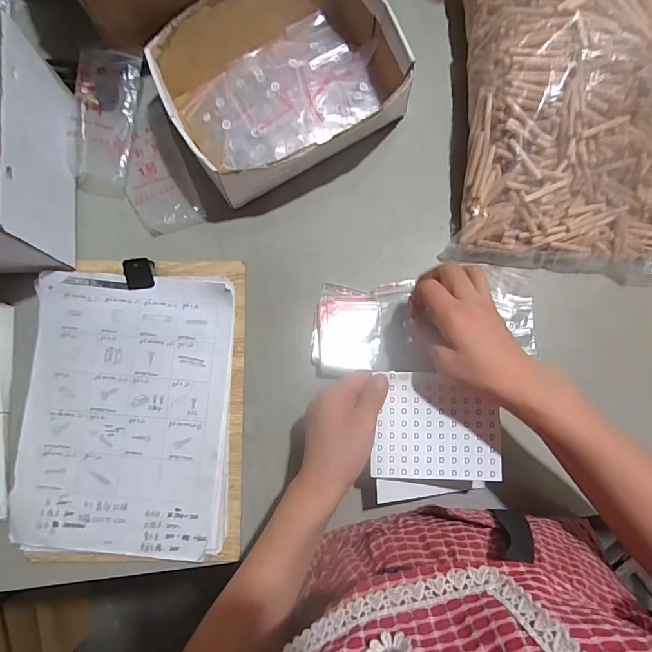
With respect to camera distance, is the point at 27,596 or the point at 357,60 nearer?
the point at 357,60

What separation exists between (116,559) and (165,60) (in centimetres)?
52.6

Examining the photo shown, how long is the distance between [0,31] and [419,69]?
1.344 ft

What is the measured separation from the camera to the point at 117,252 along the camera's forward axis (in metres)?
0.478

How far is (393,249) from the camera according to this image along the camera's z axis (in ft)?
1.548

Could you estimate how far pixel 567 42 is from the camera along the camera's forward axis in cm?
41.2

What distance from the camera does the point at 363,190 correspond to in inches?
19.16

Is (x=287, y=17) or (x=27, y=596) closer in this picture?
(x=287, y=17)

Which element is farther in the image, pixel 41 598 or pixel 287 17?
pixel 41 598

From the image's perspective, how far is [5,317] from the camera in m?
0.455

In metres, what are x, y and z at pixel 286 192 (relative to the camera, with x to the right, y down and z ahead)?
(-0.042, -0.143, 0.479)

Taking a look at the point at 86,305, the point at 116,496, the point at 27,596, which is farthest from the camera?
the point at 27,596

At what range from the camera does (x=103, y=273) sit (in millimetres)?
463

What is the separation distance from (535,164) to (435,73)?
179mm

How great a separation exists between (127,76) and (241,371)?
33.4 centimetres

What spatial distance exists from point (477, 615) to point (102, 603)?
1.396m

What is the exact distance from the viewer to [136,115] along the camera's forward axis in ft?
1.592

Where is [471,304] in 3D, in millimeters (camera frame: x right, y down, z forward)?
(127, -15, 350)

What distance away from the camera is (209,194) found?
1.581 ft

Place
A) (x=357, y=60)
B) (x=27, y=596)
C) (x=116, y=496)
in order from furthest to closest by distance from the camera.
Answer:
(x=27, y=596) → (x=357, y=60) → (x=116, y=496)

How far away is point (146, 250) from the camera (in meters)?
0.477

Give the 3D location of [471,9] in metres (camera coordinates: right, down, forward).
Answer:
(0.161, -0.337, 0.488)

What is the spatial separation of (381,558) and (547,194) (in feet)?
1.278
